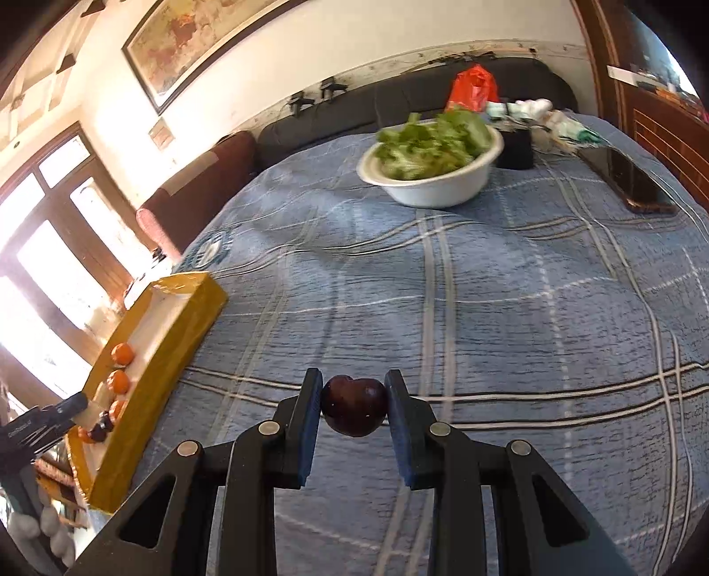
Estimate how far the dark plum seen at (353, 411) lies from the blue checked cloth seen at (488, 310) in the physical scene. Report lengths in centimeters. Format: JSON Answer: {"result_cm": 11.1}
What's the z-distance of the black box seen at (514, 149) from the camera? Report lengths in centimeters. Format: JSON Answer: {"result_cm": 23.3}
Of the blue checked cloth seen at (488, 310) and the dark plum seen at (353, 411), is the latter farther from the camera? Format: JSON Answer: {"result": false}
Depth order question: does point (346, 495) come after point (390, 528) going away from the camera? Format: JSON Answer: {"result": true}
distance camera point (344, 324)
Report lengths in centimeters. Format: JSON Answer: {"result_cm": 20.3}
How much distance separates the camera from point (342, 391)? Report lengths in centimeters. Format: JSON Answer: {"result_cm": 10.9}
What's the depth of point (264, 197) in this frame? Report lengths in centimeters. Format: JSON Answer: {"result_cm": 49.7}
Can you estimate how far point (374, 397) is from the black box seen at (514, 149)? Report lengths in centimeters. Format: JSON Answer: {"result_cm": 31.0}
